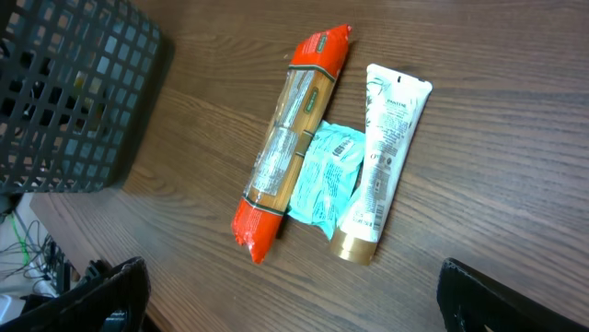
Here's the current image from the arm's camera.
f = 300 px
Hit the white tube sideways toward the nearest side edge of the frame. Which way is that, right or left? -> Right
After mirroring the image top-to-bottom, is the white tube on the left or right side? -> Right
